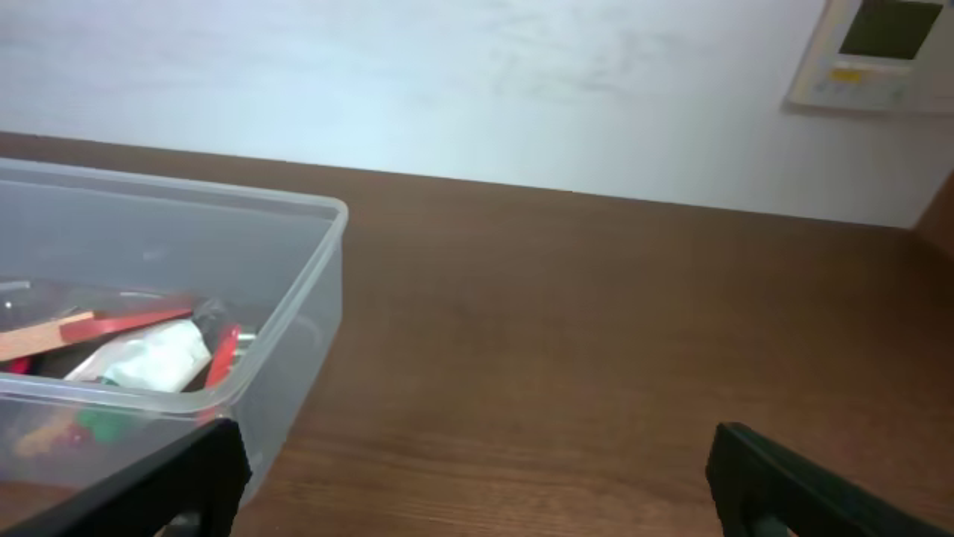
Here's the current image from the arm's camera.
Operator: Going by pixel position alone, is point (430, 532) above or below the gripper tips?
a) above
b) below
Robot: b
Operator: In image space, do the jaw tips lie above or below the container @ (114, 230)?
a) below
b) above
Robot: a
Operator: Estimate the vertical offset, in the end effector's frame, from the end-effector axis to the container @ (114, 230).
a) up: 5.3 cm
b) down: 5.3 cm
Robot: b
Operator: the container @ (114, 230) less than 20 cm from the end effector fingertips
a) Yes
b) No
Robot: b
